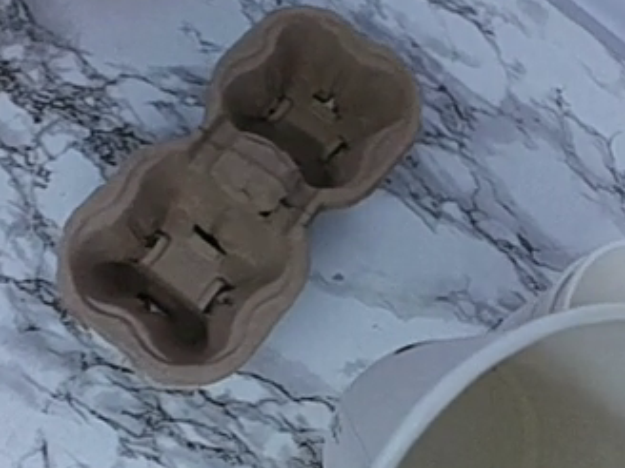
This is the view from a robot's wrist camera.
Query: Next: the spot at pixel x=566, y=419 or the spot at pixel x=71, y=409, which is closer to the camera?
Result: The spot at pixel x=566, y=419.
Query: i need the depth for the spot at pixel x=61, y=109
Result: 36.5 cm.
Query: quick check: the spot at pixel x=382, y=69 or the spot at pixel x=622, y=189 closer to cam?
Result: The spot at pixel x=382, y=69.
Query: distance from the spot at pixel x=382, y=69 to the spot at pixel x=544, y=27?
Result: 18.2 cm.
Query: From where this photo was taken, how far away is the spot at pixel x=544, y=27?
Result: 45.5 cm.
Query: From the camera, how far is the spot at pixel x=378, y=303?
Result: 36.6 cm.
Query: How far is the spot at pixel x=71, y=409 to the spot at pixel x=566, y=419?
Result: 25.4 cm.
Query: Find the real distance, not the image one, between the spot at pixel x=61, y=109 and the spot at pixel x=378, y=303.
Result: 21.6 cm.
